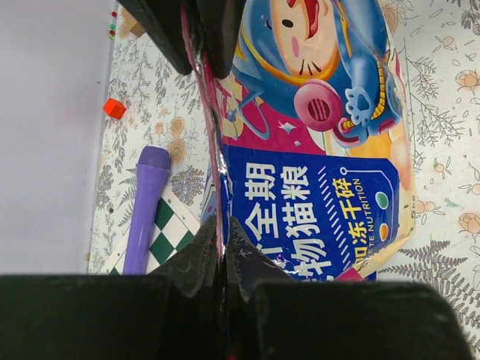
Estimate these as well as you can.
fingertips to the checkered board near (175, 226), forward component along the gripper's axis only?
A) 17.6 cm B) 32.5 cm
A) 17.6 cm
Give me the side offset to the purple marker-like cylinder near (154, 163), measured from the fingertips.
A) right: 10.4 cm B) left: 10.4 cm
B) left: 10.4 cm
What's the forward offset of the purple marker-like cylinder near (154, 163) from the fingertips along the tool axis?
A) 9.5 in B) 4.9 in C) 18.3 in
A) 9.5 in
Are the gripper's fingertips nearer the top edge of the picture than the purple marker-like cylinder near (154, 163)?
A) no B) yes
A) no
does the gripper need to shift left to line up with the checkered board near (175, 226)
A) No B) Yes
B) Yes
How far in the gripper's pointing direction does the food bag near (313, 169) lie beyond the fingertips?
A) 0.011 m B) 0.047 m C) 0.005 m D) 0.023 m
B) 0.047 m
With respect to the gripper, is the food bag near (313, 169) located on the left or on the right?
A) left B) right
B) right
